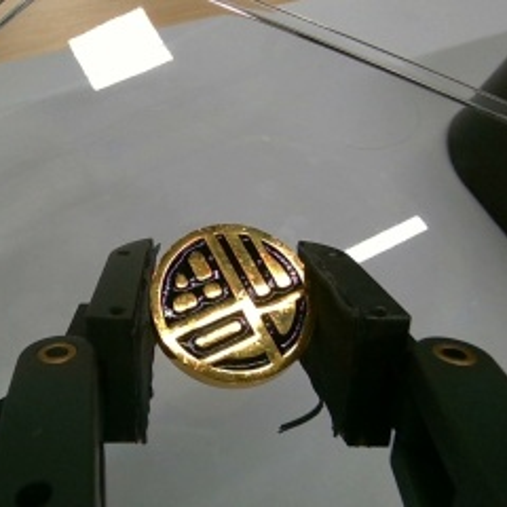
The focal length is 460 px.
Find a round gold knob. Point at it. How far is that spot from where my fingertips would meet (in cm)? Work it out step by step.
Where the fingertips would meet: pixel (225, 284), depth: about 11.4 cm
Round gold knob: pixel (231, 305), depth: about 9.1 cm
Forward = object depth - fingertip depth = 9.1 - 11.4 = -2.3 cm
Right of the fingertips: about -0.1 cm
Down from the fingertips: about 0.3 cm
Distance = sqrt(forward^2 + right^2 + down^2) = sqrt((-2.3)^2 + (-0.1)^2 + 0.3^2) = 2.3 cm
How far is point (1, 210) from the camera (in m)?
0.191
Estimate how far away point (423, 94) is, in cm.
25.4
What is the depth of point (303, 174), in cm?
21.8
